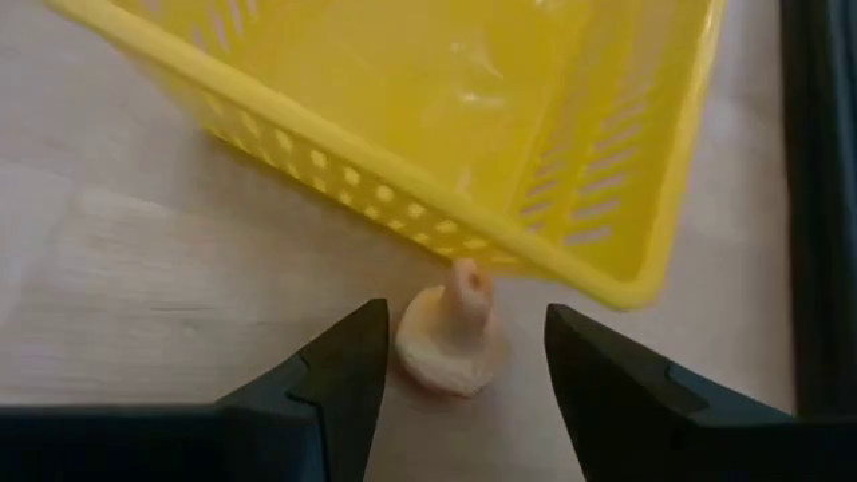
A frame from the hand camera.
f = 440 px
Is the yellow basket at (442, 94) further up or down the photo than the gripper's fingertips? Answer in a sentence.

The yellow basket at (442, 94) is further up in the photo.

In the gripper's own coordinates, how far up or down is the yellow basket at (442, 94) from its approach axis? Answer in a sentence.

The up/down move of the end effector in its own frame that lines it up with the yellow basket at (442, 94) is 5.2 cm up.

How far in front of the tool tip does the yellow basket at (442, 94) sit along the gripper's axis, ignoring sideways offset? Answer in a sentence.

The yellow basket at (442, 94) lies ahead of the gripper tips, along the gripper axis, by 5.3 cm.

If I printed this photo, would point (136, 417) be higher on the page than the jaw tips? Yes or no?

No.

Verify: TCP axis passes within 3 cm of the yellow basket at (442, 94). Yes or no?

no

